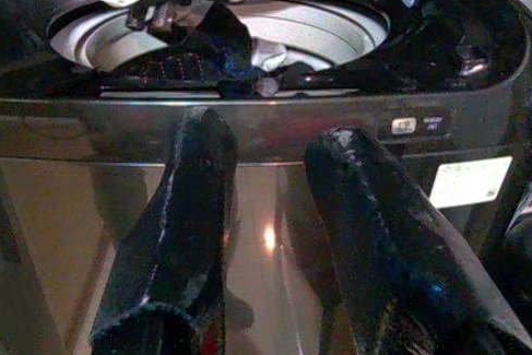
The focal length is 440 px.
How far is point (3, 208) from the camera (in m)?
0.392
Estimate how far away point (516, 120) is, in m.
0.324
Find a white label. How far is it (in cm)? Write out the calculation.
Position in the image: (465, 182)
Endpoints: (433, 187), (504, 178)
Apparent size = sqrt((504 - 433)^2 + (187 - 178)^2) = 72 px
True size: about 5.5 cm
Distance from the camera = focal length * true size / apparent size = 440 * 5.5 / 72 = 33.6 cm
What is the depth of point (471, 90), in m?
0.317
